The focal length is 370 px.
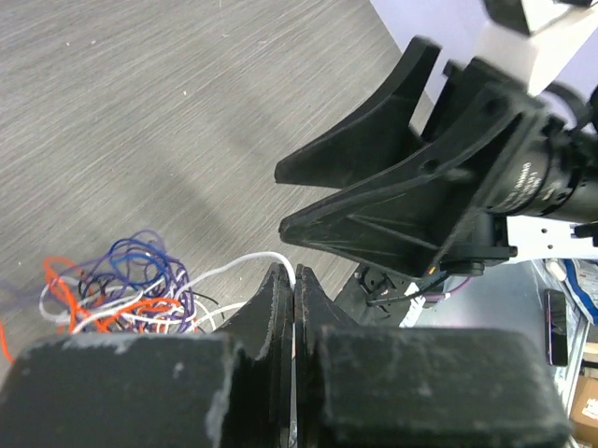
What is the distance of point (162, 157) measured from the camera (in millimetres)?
360

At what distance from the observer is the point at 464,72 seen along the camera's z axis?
0.18m

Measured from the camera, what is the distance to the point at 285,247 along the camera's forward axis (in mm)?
423

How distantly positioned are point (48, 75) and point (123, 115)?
0.214 feet

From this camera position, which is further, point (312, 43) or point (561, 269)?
point (561, 269)

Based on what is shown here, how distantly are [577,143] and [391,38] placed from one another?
0.47m

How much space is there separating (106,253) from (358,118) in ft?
0.80

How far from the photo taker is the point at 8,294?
27.9 centimetres

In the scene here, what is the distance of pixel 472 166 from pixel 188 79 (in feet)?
1.06

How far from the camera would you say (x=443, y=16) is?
56.4 cm

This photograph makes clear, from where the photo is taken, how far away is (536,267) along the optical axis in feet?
2.43

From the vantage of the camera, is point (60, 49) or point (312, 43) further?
point (312, 43)

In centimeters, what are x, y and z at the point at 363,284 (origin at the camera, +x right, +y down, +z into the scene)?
(8.1, 7.5, 47.4)

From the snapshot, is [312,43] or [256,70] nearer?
[256,70]

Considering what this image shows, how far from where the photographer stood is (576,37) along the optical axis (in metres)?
0.16

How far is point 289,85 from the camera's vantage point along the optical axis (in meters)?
0.46

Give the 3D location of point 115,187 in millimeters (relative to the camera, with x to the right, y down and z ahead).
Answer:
(-168, -35, 332)

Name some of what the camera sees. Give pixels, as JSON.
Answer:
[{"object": "white cable", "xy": [266, 254]}]
